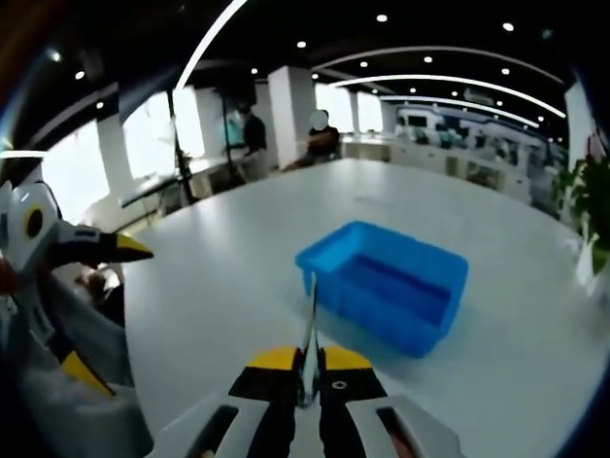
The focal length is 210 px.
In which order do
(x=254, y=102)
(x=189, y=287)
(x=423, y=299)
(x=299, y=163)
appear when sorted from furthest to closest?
(x=299, y=163) > (x=254, y=102) > (x=189, y=287) > (x=423, y=299)

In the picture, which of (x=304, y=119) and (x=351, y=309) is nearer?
(x=351, y=309)

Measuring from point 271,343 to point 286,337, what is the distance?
0.64 inches

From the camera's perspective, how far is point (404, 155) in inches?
88.80

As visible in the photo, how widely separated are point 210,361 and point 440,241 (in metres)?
0.391

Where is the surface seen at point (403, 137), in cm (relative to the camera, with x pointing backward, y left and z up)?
(-425.5, -236.7, 226.8)

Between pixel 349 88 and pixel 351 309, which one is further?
pixel 349 88

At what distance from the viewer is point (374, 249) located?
0.904 feet

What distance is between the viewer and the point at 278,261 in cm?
31.0

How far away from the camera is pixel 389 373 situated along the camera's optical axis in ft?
0.450

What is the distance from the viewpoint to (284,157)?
4035mm

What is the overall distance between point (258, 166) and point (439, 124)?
4172 mm

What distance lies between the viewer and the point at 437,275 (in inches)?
8.34

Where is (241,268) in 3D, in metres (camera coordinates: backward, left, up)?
(-0.301, 0.098, -0.060)

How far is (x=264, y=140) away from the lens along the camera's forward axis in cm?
234.7

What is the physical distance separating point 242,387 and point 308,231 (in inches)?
13.21

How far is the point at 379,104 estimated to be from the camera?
4732mm
